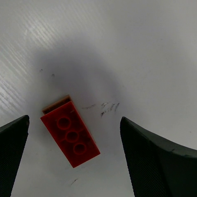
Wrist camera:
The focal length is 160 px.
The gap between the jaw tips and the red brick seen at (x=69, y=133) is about 1.7 centimeters.
